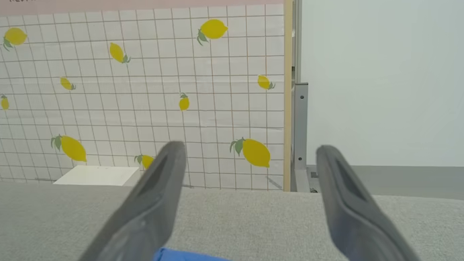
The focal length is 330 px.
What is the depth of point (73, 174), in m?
1.041
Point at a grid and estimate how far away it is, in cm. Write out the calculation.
Pixel: (118, 114)
Edges: (88, 12), (89, 163)
Apparent span = sqrt((89 - 88)^2 + (163 - 12)^2) = 151 px
Physical span ≈ 47.2 cm
Depth = focal length * physical span / apparent span = 330 * 47.2 / 151 = 103.2 cm
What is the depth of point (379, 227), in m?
0.075
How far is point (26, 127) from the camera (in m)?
1.075
